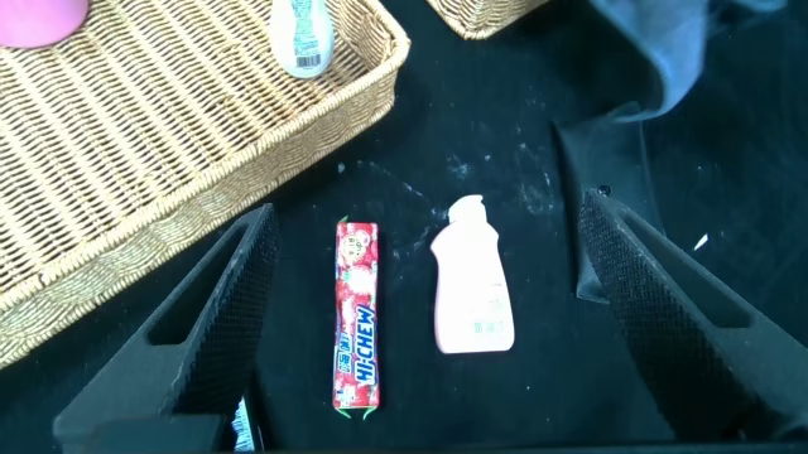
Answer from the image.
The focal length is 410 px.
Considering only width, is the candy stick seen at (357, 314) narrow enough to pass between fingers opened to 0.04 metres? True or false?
true
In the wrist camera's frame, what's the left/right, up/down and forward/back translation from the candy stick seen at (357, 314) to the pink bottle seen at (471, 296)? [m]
right by 0.078 metres, up by 0.011 metres and forward by 0.005 metres
